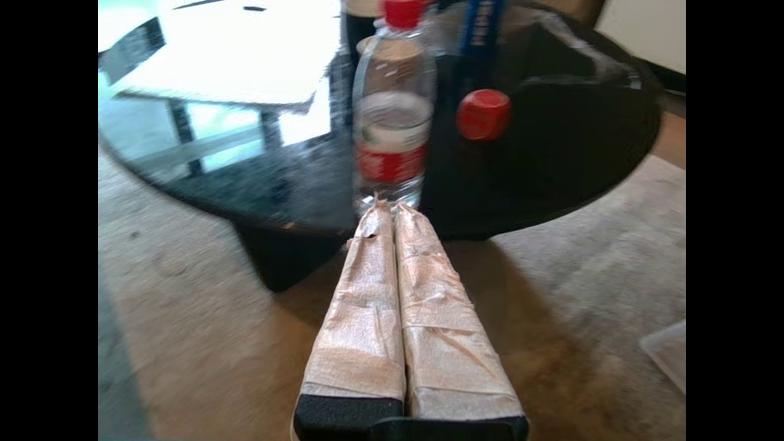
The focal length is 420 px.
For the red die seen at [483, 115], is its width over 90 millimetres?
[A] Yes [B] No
B
